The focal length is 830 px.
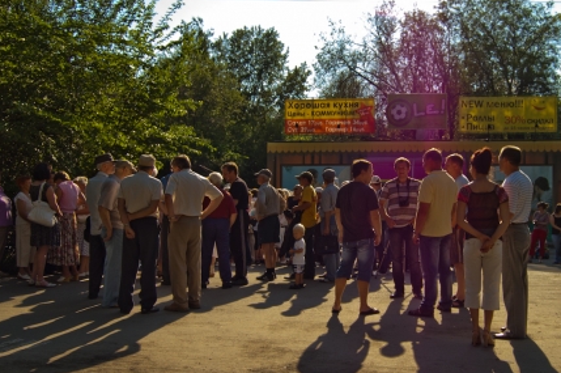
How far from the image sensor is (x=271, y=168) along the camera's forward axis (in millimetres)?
36712

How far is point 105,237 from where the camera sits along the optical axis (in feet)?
34.8

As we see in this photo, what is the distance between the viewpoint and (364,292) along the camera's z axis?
10.1 m

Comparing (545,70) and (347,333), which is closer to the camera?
(347,333)

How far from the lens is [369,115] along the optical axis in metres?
38.9

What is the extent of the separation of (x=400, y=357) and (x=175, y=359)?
1998 millimetres

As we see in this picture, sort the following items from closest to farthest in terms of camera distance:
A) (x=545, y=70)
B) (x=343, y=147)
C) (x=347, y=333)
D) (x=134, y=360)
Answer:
(x=134, y=360), (x=347, y=333), (x=343, y=147), (x=545, y=70)

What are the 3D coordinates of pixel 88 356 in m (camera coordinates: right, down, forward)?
(-1.69, 1.49, 7.37)

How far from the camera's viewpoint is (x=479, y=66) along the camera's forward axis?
5176 centimetres

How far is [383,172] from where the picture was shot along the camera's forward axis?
3476 centimetres

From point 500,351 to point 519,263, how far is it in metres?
1.02

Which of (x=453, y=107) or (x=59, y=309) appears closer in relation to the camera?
(x=59, y=309)

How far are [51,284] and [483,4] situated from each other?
145 ft

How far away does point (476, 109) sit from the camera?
3784 cm

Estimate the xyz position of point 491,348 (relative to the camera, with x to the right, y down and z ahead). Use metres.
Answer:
(2.02, 1.56, 7.84)

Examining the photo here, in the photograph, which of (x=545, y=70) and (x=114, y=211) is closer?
(x=114, y=211)

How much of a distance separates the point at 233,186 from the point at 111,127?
483 centimetres

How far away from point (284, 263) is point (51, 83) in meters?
6.93

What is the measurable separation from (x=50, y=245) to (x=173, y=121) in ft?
92.6

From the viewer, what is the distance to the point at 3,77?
51.1ft

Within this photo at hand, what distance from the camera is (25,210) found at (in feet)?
43.2

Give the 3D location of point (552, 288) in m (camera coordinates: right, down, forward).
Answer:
(4.57, 1.72, 13.68)

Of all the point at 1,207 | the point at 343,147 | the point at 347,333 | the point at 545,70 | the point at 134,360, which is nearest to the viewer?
the point at 134,360
